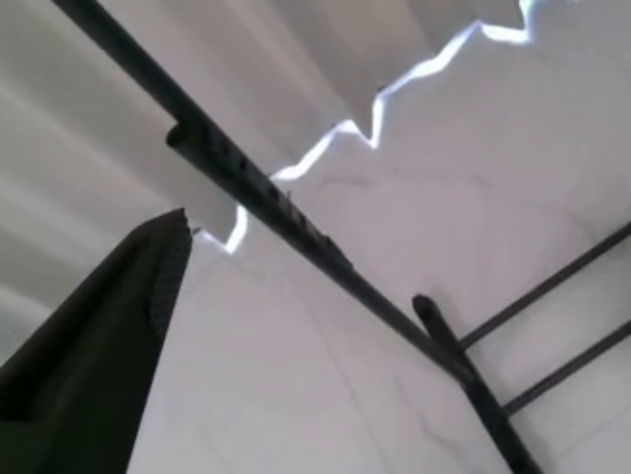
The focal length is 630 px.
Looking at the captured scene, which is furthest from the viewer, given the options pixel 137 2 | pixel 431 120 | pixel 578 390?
pixel 431 120

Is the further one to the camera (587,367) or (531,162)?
(531,162)

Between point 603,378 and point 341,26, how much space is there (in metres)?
0.86

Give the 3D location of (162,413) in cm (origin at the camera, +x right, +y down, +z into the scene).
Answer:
(-32.3, 37.5, 137.0)

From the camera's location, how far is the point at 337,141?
1.49m

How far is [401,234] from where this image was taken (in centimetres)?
127.7

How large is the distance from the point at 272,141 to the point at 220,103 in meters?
0.17

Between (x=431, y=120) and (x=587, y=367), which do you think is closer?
(x=587, y=367)

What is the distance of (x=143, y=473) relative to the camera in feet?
4.32

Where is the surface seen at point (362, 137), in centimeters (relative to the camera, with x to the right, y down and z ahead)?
(10.9, -22.8, 145.0)

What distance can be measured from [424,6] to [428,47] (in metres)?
0.10

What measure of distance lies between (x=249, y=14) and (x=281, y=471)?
860 millimetres

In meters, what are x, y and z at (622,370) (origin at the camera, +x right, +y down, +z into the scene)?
(0.479, 0.210, 0.941)

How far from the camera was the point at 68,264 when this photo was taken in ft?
4.85

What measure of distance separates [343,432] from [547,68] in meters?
0.85

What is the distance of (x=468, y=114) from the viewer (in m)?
1.34

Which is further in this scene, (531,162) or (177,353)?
(177,353)

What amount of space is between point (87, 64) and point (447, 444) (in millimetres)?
914

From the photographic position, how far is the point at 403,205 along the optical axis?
1.31 m

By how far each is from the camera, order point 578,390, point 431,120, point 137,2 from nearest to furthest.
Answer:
point 578,390
point 137,2
point 431,120

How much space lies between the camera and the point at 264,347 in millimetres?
1322

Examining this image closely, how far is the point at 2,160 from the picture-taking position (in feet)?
4.06

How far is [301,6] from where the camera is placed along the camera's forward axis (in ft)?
4.12
